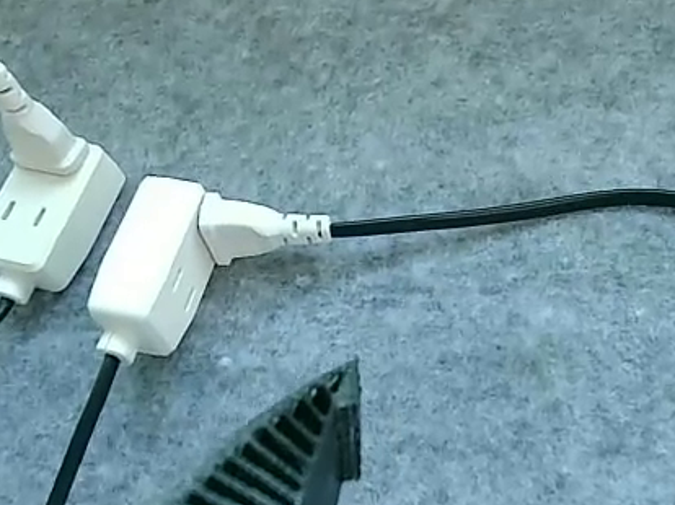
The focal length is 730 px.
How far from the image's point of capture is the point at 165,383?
23.2cm

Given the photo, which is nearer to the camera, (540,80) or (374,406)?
(374,406)

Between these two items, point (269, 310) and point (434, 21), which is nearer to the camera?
point (269, 310)

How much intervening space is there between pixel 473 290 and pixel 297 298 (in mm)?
56

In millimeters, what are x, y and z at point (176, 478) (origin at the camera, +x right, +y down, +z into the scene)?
(-46, 65, 216)

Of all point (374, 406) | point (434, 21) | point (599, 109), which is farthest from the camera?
point (434, 21)

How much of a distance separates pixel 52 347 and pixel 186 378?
0.049 m

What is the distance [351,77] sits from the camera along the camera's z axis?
271 mm

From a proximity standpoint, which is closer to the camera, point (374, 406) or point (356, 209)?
point (374, 406)

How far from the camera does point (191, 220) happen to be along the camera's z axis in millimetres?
226

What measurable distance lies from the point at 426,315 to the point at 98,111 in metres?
0.153

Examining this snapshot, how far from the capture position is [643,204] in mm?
222

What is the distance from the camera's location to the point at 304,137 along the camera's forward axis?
10.37 inches

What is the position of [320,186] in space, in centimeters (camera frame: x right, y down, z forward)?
(-0.6, -2.2, 25.2)

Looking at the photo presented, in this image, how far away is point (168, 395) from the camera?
0.752ft

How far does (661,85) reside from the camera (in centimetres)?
24.1

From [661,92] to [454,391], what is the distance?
0.123 meters

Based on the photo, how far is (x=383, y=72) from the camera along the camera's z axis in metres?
0.269

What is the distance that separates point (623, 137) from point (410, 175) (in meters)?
0.071

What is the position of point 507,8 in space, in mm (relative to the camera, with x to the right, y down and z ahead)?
(63, -89, 270)

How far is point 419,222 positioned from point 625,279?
0.065 metres

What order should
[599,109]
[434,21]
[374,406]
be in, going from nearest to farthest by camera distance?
[374,406]
[599,109]
[434,21]

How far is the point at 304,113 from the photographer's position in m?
0.269
